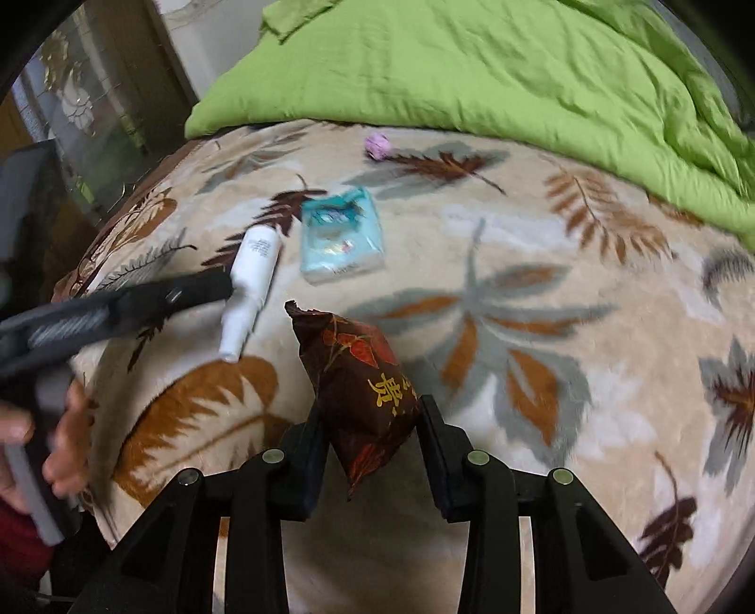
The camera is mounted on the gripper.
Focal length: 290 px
Prompt: If the image were mirrored left to right before planning, on which side, right or left, would the bottle at x=255, y=269 appear?
Options: right | left
Response: right

Prompt: When the ball at x=377, y=146 and the bottle at x=255, y=269 are slid together sideways, which edge of the ball at x=377, y=146 makes contact, left or right?
Options: left | right
Response: left

